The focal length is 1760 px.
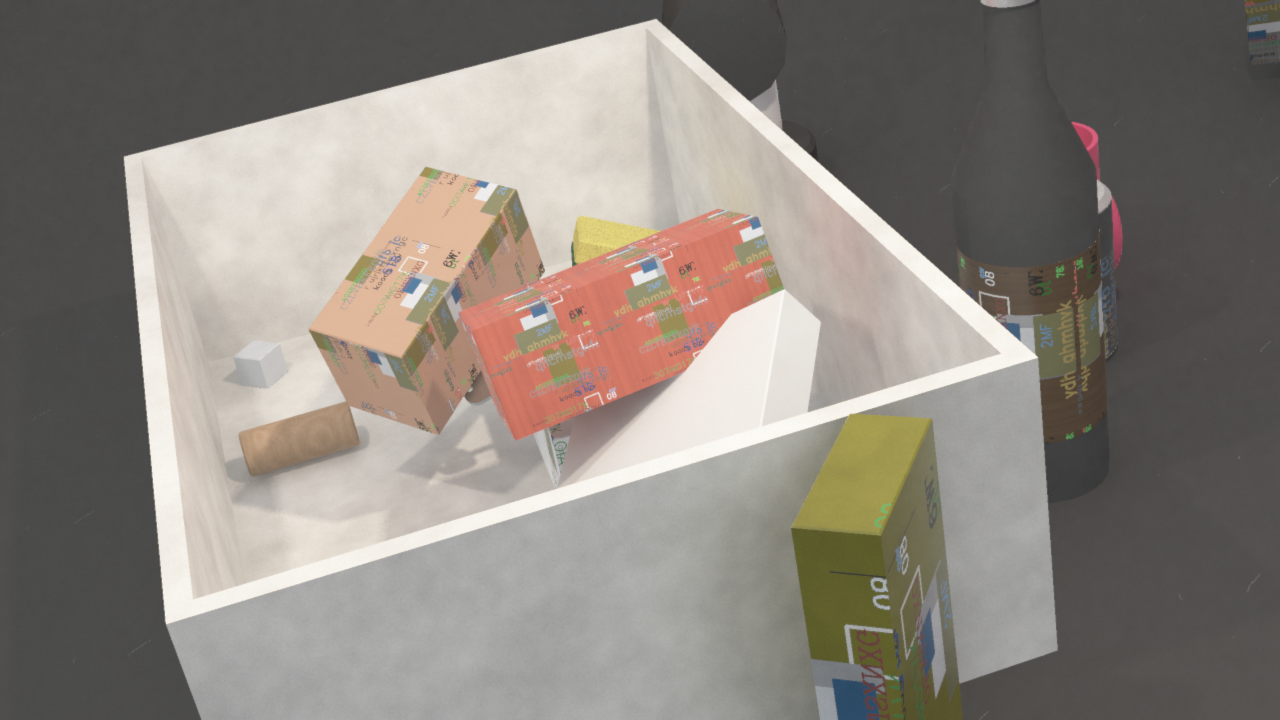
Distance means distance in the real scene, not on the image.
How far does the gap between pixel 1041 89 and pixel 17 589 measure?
683 mm

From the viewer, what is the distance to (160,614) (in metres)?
1.04

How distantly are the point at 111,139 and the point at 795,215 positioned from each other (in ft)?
3.27

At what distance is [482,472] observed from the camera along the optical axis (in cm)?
111.7

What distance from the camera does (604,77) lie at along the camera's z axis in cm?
131.3

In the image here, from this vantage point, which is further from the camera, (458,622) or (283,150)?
(283,150)

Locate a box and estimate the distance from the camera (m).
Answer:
(617, 319), 0.919 m

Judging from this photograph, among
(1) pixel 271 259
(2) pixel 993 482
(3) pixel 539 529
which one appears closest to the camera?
(3) pixel 539 529

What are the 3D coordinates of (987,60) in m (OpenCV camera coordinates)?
(0.178, -0.153, 0.900)

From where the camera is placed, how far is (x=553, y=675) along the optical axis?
31.49 inches

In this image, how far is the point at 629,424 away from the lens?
0.94 metres

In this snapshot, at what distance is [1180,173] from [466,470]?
0.60 m

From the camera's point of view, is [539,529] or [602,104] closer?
[539,529]

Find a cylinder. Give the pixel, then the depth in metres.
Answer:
(298,438), 1.148 metres

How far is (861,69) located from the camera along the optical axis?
5.353 feet

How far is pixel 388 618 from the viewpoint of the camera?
2.499ft

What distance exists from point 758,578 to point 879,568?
0.362 feet

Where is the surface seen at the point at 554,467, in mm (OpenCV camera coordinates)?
(-51, 64, 1043)

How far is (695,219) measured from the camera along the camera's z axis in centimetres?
100.7
